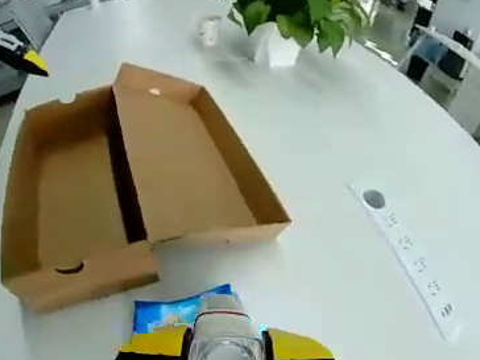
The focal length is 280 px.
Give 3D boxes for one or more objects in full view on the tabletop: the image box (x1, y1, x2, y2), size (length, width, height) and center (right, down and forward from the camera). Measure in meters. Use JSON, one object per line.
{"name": "open cardboard box", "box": [1, 65, 290, 313], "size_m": [0.318, 0.312, 0.090], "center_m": [-0.145, -0.022, 0.336]}

